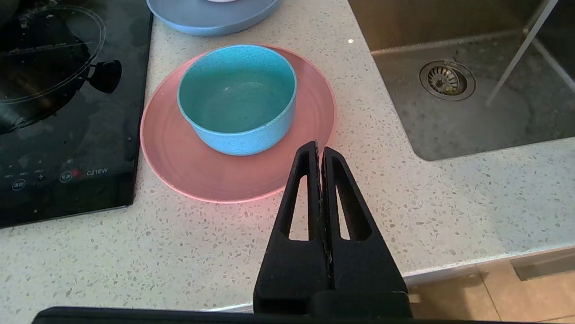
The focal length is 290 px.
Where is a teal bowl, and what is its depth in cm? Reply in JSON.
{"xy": [236, 97], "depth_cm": 34.4}
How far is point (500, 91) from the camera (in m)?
0.602
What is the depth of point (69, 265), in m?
0.281
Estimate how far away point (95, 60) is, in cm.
40.4
